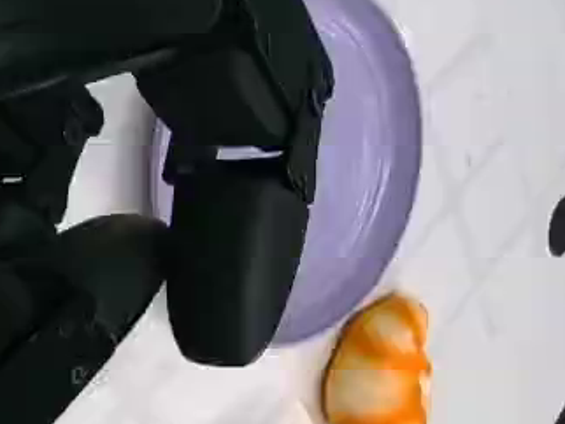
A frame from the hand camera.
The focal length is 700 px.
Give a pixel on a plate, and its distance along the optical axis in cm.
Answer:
378,151, 44 centimeters
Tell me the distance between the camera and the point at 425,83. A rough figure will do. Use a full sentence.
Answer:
Looking through the camera, the point at 425,83 is about 48 centimeters away.
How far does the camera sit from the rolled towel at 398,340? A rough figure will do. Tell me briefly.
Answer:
I can't see the rolled towel here.
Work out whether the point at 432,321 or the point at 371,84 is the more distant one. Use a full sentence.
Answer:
Of the two, the point at 432,321 and the point at 371,84, the farther is the point at 432,321.
